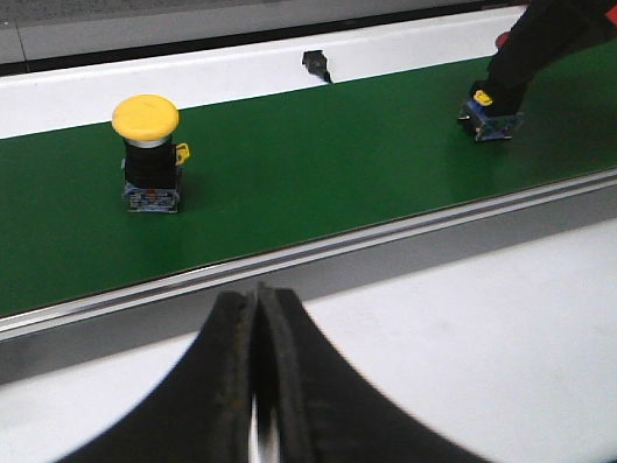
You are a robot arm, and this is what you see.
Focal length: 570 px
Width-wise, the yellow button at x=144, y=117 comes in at 3.6 cm.
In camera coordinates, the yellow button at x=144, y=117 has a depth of 31.5 cm.
